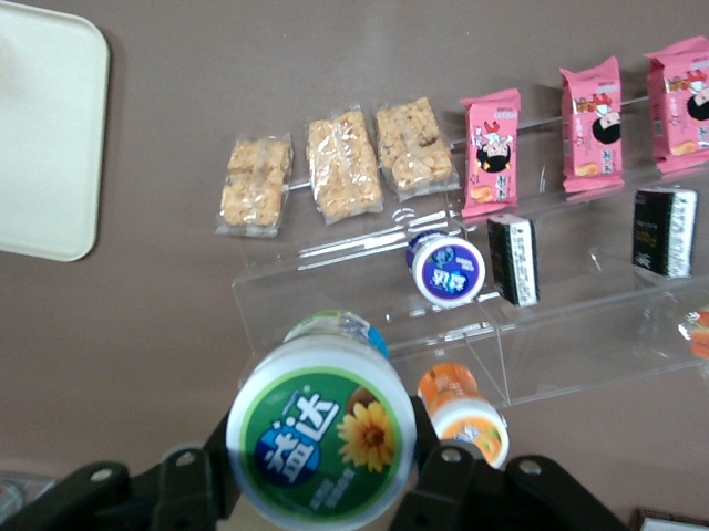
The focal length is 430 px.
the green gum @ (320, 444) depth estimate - 12.0 cm
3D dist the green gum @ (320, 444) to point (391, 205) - 39.3 cm
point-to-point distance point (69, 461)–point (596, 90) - 75.1 cm
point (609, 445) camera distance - 54.6 cm
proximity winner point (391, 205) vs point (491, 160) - Point (491, 160)
